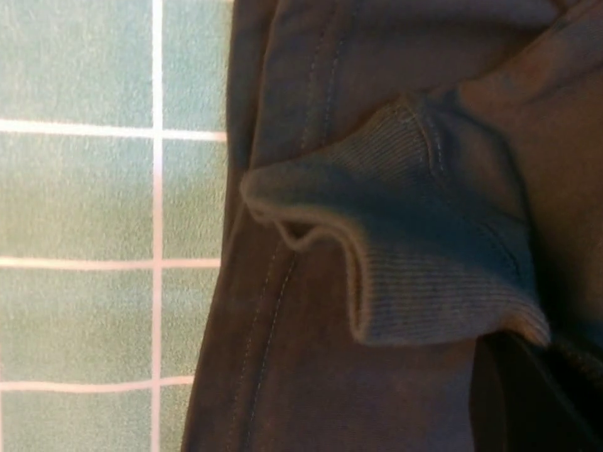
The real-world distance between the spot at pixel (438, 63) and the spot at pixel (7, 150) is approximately 4.9 in.
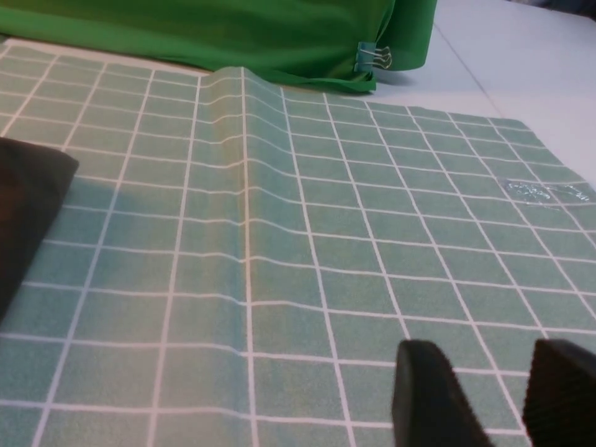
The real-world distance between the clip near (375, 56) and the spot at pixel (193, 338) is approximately 17.8 in.
